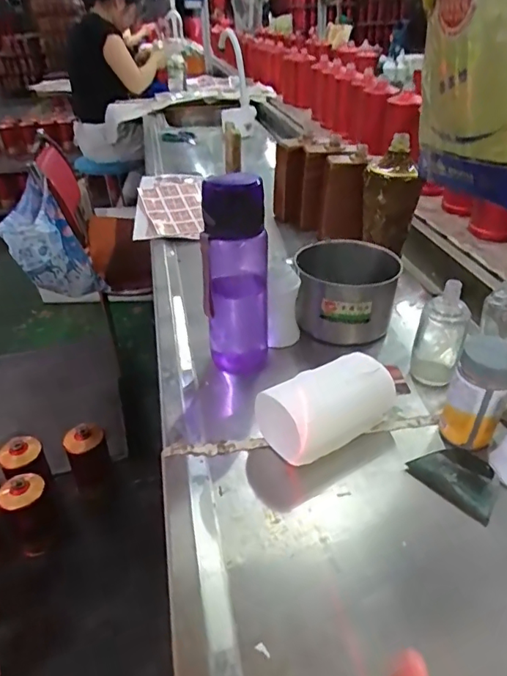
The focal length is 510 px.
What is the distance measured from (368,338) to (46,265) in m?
0.842

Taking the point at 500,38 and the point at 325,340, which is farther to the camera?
the point at 325,340

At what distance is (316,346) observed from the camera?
0.671 m

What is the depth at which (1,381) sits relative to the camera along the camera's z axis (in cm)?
151.4

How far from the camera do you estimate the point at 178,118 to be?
6.966 feet

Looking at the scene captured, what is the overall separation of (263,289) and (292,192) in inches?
18.98

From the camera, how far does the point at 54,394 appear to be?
58.32 inches

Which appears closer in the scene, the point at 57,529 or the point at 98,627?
the point at 98,627

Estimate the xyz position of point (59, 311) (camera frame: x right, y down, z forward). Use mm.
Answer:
(-766, -106, 2024)

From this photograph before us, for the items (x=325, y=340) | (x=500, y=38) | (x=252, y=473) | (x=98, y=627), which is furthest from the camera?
(x=98, y=627)

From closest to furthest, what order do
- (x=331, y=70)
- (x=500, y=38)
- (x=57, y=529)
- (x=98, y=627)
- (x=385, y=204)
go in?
(x=500, y=38) → (x=385, y=204) → (x=98, y=627) → (x=57, y=529) → (x=331, y=70)

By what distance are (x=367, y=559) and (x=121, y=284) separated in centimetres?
104.5

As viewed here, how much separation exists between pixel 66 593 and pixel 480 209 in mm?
1063

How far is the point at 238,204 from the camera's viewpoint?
19.52 inches

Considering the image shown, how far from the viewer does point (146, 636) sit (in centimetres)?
93.1

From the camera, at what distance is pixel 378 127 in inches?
49.44

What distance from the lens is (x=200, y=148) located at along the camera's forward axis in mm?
1824

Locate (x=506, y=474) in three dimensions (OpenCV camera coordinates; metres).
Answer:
(0.232, 0.125, 0.470)

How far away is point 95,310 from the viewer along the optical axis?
6.652 ft

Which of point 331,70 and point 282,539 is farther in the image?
point 331,70

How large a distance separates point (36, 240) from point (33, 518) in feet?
2.021

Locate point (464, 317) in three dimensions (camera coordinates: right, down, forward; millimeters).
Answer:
(231, -23, 561)

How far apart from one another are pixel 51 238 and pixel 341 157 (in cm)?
69.7
